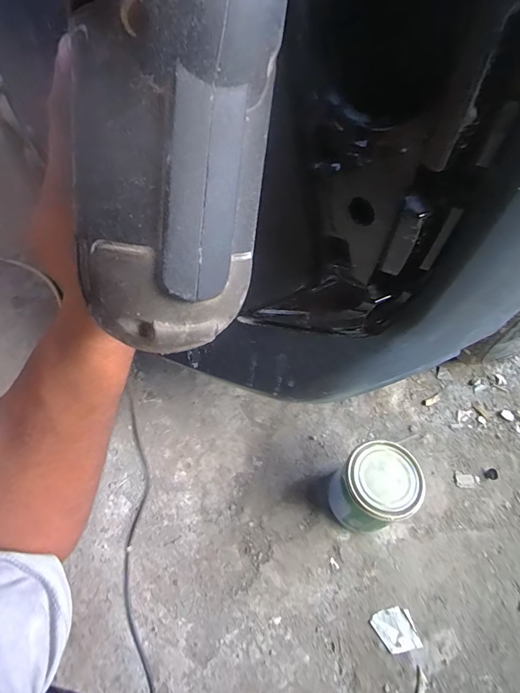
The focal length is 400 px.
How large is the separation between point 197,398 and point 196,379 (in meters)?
0.04

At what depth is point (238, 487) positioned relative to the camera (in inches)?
25.17

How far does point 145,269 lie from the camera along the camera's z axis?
0.389 ft

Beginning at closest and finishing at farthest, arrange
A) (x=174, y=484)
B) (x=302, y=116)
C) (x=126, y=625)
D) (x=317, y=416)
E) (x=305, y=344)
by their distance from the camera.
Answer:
(x=302, y=116)
(x=305, y=344)
(x=126, y=625)
(x=174, y=484)
(x=317, y=416)

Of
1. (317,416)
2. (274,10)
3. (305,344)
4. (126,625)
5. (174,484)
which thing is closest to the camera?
(274,10)

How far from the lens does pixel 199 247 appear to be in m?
0.12

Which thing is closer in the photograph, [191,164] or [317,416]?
[191,164]

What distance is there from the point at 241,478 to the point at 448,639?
373mm

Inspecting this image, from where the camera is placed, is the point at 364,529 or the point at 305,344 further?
the point at 364,529

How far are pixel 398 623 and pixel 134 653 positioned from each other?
372 millimetres

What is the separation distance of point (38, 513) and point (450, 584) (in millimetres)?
600

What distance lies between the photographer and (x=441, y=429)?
2.358 feet

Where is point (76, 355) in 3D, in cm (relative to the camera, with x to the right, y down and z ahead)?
(-10.5, 0.5, 22.5)

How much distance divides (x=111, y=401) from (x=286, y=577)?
1.534 ft

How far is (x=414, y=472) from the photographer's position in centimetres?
54.7

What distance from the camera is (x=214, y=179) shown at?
0.11 m

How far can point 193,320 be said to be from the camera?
0.13 m

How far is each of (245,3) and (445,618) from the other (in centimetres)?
73.1

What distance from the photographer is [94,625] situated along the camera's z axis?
1.791 feet

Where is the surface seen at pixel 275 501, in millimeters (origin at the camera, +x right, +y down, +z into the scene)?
(25, 244, 625)

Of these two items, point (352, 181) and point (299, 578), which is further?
point (299, 578)

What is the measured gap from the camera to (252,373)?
0.40 m

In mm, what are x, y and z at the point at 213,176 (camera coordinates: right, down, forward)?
(-13, -48, 111)
